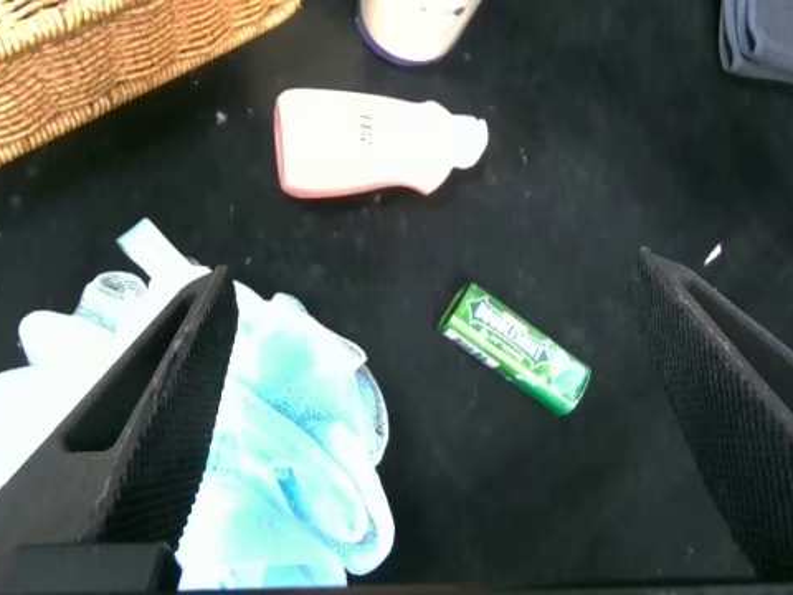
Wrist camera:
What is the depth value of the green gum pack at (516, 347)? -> 27.2 centimeters
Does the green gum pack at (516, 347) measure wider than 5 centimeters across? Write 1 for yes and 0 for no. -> 0
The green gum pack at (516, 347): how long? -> 8.4 centimeters
